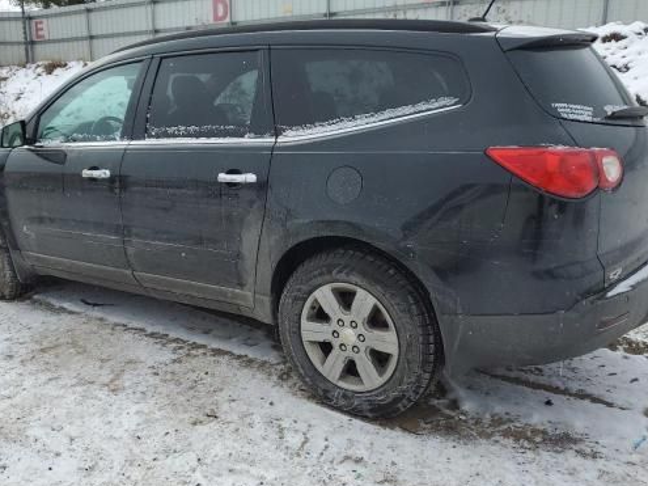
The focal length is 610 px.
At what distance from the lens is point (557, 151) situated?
232 centimetres

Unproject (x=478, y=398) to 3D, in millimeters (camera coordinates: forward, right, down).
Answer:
(3036, 744, 753)

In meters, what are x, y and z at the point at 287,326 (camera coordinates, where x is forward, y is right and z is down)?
(2.97, -0.18, 0.40)

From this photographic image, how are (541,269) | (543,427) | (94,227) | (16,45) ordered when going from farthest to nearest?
(16,45)
(94,227)
(543,427)
(541,269)

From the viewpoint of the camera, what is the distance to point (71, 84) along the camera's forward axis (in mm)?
3844

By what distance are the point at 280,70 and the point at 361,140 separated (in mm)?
639

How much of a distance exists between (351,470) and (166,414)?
0.93 meters

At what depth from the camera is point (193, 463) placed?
98.2 inches

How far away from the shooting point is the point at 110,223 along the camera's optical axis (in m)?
3.50

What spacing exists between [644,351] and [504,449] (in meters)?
1.44

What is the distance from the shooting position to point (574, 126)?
2439mm

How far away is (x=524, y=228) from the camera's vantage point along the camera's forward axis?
2343mm

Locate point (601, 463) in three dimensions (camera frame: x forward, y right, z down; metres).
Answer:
(2.55, 1.11, 0.88)

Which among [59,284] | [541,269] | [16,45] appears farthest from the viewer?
[16,45]

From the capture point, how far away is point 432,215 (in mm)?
2483

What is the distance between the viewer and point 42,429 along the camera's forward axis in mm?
2713

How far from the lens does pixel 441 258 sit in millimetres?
2493

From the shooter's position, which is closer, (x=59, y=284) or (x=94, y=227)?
(x=94, y=227)

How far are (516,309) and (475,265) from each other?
230 millimetres

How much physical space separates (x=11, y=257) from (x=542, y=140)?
3569 millimetres

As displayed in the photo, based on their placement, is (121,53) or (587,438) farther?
(121,53)

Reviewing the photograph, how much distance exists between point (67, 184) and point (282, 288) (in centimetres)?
159
